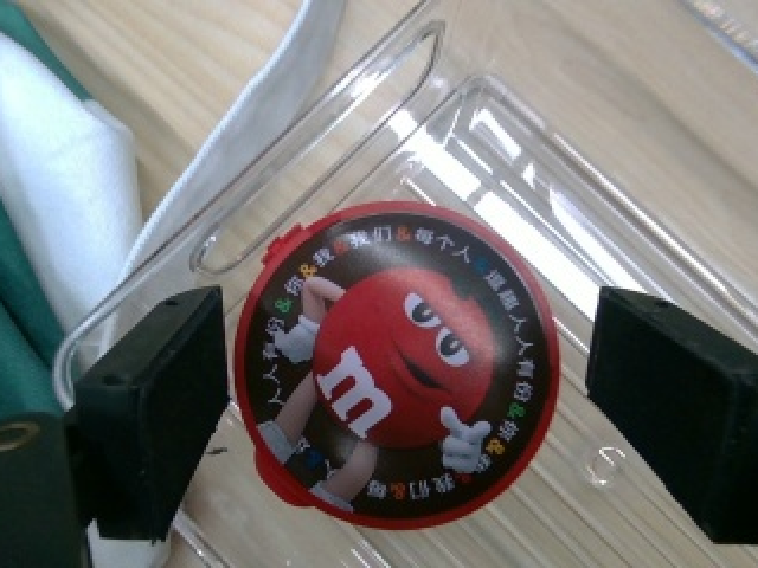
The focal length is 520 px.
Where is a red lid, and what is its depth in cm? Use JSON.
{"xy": [399, 372], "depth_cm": 8.4}
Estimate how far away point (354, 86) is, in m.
0.192
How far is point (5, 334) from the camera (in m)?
0.131
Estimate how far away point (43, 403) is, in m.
0.133
